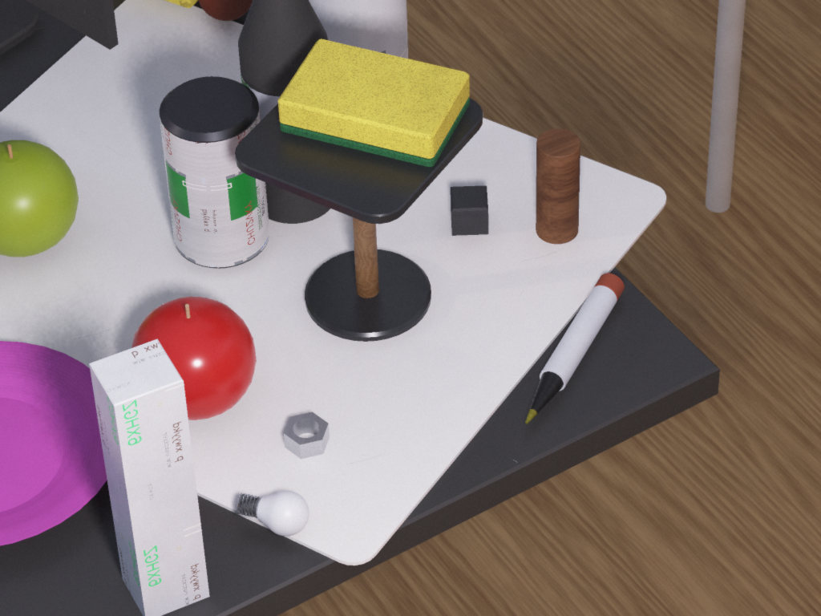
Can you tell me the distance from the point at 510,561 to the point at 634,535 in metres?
0.130

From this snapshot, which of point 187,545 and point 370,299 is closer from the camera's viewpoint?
point 187,545

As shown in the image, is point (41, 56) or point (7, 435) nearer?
point (7, 435)

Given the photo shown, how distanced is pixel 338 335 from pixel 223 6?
0.342 meters

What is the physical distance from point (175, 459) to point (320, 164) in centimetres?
24.4

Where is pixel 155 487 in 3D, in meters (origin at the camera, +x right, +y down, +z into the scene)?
(-0.147, 0.103, 1.567)

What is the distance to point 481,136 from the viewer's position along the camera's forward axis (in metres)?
1.948

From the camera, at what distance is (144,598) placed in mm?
1626

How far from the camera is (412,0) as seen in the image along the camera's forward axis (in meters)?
3.371

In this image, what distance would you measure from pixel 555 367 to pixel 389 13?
1.003ft

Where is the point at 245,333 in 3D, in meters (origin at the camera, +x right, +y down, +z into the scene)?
(-0.105, 0.016, 1.731)

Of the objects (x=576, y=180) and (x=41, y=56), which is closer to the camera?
(x=576, y=180)

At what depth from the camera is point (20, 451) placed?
1735mm

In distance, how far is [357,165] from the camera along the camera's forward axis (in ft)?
5.593

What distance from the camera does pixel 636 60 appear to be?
10.747ft

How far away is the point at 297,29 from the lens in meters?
1.782

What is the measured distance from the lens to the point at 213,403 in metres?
1.719
